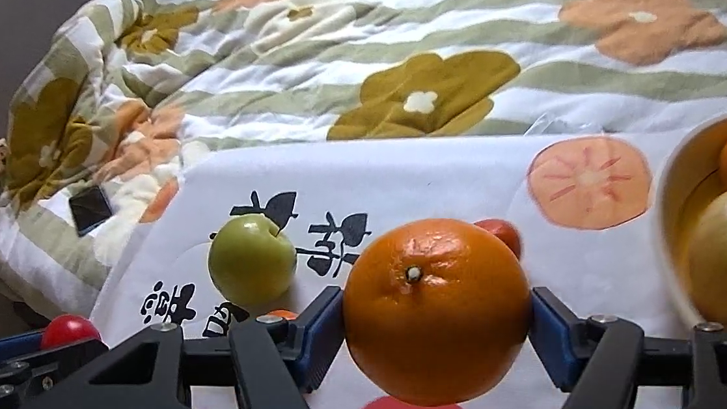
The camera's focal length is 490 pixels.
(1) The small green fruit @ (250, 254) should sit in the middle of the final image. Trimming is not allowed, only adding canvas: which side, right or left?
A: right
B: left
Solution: B: left
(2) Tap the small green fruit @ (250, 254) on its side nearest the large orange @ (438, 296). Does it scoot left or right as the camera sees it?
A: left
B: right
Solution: A: left
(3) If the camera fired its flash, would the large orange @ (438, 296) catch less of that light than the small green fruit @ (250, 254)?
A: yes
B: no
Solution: B: no
